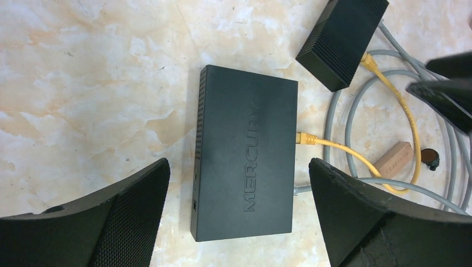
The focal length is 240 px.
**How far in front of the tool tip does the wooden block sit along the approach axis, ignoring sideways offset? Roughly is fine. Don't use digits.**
ten centimetres

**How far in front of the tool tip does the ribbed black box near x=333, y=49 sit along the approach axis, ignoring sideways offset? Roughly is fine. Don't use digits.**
seventeen centimetres

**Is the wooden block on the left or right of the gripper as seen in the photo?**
right

